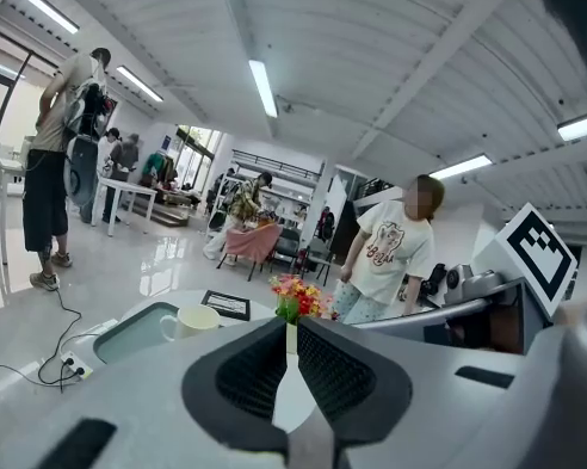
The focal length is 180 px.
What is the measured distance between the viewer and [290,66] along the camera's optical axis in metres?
1.79

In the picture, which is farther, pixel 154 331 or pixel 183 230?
pixel 183 230

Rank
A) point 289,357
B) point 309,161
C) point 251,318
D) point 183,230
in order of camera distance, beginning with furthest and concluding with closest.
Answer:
point 309,161 > point 183,230 > point 251,318 > point 289,357

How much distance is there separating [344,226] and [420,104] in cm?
342.4

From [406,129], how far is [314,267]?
3097 millimetres

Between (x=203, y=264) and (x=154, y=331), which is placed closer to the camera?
(x=154, y=331)

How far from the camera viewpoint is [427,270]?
0.80m

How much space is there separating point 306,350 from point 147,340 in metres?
0.38

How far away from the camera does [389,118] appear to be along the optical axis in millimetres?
2006

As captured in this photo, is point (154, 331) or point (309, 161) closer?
point (154, 331)

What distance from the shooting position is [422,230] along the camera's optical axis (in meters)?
0.83

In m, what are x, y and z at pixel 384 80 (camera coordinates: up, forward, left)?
(1.790, 1.572, -1.063)

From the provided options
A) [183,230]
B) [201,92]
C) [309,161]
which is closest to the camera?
[201,92]

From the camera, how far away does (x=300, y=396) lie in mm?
286

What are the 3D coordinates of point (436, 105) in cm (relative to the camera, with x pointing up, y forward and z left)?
(153.8, 153.2, -170.8)

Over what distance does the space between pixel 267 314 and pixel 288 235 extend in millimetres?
2899

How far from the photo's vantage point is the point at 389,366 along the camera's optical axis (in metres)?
0.06

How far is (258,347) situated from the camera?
79 millimetres

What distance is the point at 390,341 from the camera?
0.228 ft

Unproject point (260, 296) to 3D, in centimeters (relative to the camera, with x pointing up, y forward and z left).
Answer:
(-74.4, 208.1, 39.2)

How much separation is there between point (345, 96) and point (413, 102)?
3.020 ft

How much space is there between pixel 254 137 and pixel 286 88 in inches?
71.24

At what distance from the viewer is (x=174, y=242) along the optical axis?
271.9 centimetres
